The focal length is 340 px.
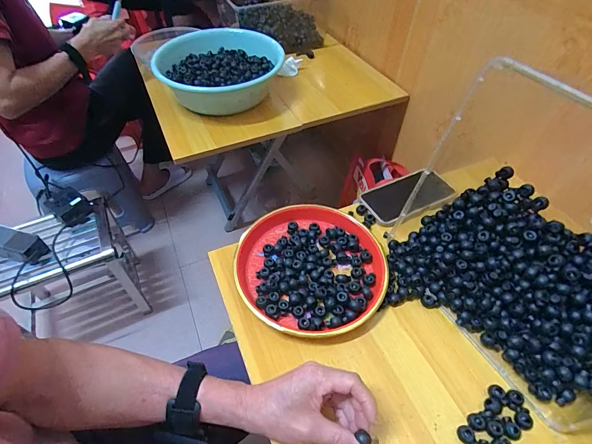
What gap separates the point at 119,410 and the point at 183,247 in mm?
774

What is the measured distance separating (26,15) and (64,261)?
0.47 m

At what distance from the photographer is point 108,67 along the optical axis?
824 mm

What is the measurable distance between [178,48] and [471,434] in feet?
2.79

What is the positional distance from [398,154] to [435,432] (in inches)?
26.45

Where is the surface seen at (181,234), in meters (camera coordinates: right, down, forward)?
(-0.388, 0.043, 1.105)

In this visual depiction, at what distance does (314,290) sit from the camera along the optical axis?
47.7 cm

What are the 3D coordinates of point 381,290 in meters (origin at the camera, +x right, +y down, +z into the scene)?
(0.116, 0.094, 0.472)

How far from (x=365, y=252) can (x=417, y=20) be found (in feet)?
1.63

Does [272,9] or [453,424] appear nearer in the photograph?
[453,424]

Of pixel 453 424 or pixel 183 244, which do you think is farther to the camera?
pixel 183 244

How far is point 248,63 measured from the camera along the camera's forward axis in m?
0.76

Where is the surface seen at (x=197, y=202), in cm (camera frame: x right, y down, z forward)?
(-36.0, -7.1, 119.0)

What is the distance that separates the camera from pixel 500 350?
1.451 feet

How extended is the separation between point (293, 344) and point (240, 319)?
0.265 feet

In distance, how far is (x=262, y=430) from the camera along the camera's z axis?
343 mm

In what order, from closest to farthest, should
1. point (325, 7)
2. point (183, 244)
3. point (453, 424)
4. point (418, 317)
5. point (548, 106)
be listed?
point (453, 424)
point (418, 317)
point (548, 106)
point (325, 7)
point (183, 244)

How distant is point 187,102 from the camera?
2.182 feet

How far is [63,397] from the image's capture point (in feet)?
1.04

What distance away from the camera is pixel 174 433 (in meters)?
0.37

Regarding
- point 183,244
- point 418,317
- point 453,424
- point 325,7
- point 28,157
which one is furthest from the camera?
point 183,244

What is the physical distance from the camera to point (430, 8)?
0.66 meters

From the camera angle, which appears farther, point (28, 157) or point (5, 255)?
point (28, 157)
